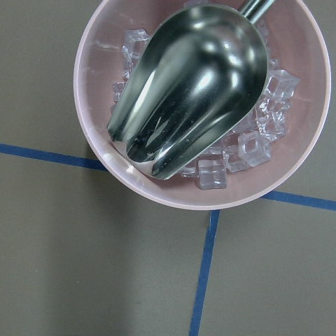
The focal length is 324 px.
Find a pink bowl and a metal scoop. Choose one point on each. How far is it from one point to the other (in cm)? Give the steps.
Pink bowl: at (102, 56), depth ≈ 28.5 cm
Metal scoop: at (192, 84), depth ≈ 26.3 cm
Gap in the image plane ≈ 8.3 cm
Depth gap = 28.5 − 26.3 = 2.2 cm
Straight-line distance = √(gap in the image plane² + depth gap²) = √(8.3² + 2.2²) = 8.6 cm
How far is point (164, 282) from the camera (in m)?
0.35
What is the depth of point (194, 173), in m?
0.30
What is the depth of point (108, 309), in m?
0.35
